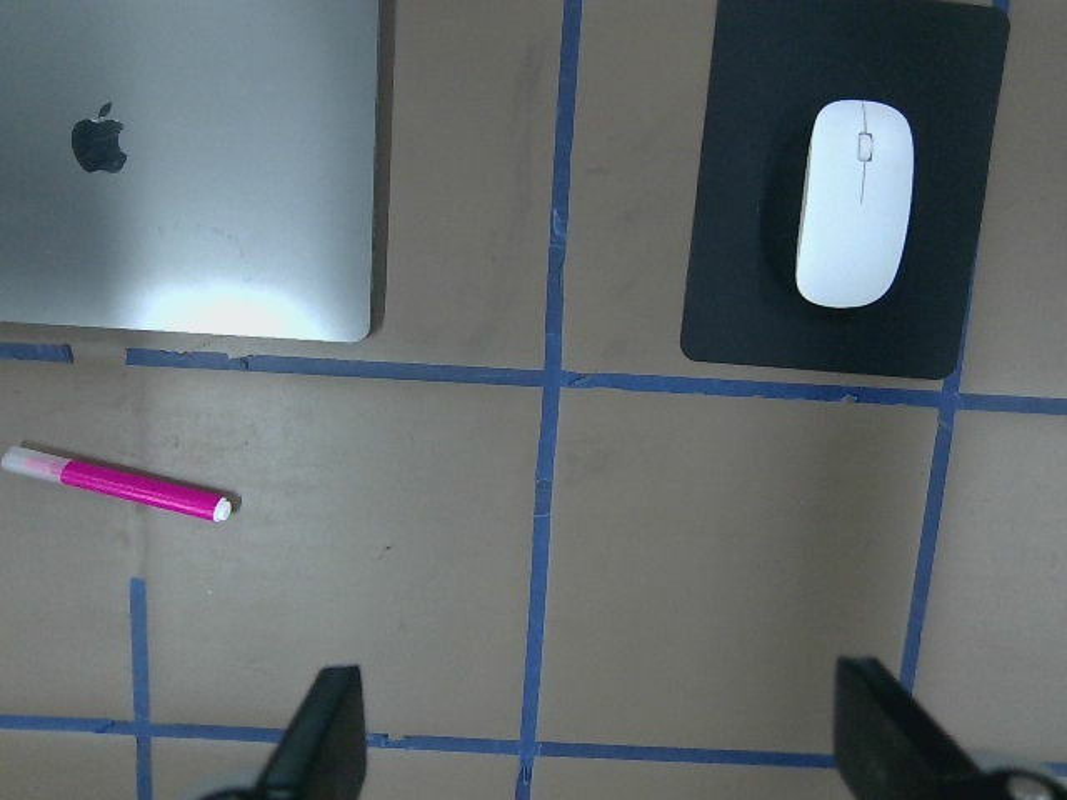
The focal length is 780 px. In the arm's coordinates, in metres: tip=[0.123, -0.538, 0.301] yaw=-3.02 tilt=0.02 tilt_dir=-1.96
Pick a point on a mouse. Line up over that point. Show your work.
Mouse: at (856, 204)
Where the gripper would land: (554, 446)
Gap right in the image: about 0.166 m
Gap up in the image: about 0.135 m
Image right, in the arm's axes = (cos(yaw), sin(yaw)) = (cos(-3.02), sin(-3.02)) = (-0.993, -0.121)
Image up, in the arm's axes = (-sin(yaw), cos(yaw)) = (0.121, -0.993)
Move = gap right * image right + gap up * image up = 0.166 * (-0.993, -0.121) + 0.135 * (0.121, -0.993) = (-0.149, -0.154) m
Goal = tip + move = (0.123, -0.538) + (-0.149, -0.154) = (-0.026, -0.692) m
Distance to move = sqrt((-0.149)^2 + (-0.154)^2) = 0.214 m
Lined up already (within 0.02 m)? 0.214 >= 0.02, so no
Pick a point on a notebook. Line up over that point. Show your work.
Notebook: at (182, 167)
Where the gripper would land: (554, 446)
Gap right in the image: about -0.204 m
Gap up in the image: about 0.166 m
Image right, in the arm's axes = (cos(yaw), sin(yaw)) = (cos(-3.02), sin(-3.02)) = (-0.993, -0.121)
Image up, in the arm's axes = (-sin(yaw), cos(yaw)) = (0.121, -0.993)
Move = gap right * image right + gap up * image up = -0.204 * (-0.993, -0.121) + 0.166 * (0.121, -0.993) = (0.223, -0.140) m
Goal = tip + move = (0.123, -0.538) + (0.223, -0.140) = (0.346, -0.678) m
Distance to move = sqrt(0.223^2 + (-0.140)^2) = 0.263 m
Lined up already (within 0.02 m)? 0.263 >= 0.02, so no
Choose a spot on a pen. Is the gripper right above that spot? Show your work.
Pen: at (119, 482)
Where the gripper would land: (554, 446)
Gap right in the image: about -0.260 m
Gap up in the image: about -0.014 m
Image right, in the arm's axes = (cos(yaw), sin(yaw)) = (cos(-3.02), sin(-3.02)) = (-0.993, -0.121)
Image up, in the arm's axes = (-sin(yaw), cos(yaw)) = (0.121, -0.993)
Move = gap right * image right + gap up * image up = -0.260 * (-0.993, -0.121) + (-0.014) * (0.121, -0.993) = (0.256, 0.045) m
Goal = tip + move = (0.123, -0.538) + (0.256, 0.045) = (0.379, -0.493) m
Distance to move = sqrt(0.256^2 + 0.045^2) = 0.260 m
Lined up (within 0.02 m)? 0.260 >= 0.02, so no
